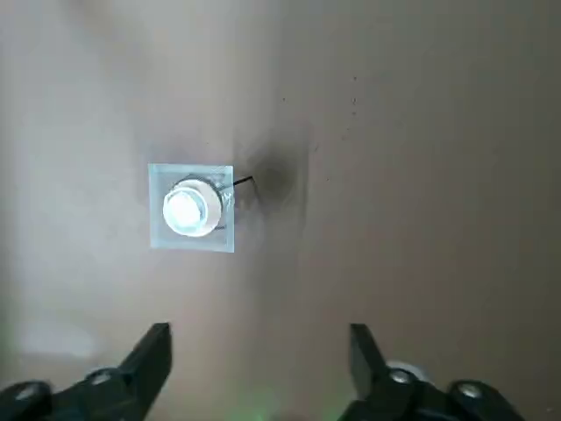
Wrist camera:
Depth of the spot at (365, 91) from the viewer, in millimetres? About 562 millimetres.
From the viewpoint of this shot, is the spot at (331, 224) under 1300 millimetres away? Yep
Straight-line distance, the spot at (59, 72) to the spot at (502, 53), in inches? It comes to 29.8 inches.
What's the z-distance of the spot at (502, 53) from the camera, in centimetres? About 52.9 centimetres from the camera.
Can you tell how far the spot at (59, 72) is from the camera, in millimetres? Close to 613 millimetres.
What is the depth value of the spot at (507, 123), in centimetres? Approximately 54.6 centimetres.
